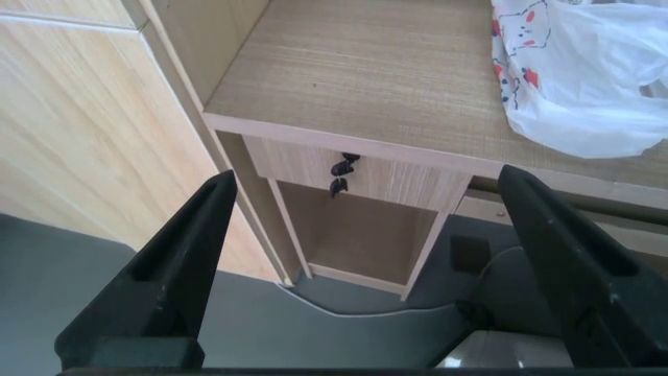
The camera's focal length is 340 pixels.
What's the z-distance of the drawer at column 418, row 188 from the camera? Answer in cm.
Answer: 45.7 cm.
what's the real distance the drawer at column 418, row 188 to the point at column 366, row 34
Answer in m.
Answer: Straight line: 0.224 m.
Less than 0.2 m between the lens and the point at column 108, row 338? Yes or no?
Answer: yes
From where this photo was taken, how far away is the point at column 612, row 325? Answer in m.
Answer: Estimated at 0.074 m.
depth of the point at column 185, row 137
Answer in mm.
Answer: Approximately 442 mm.
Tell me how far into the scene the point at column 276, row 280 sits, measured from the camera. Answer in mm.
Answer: Estimated at 941 mm.
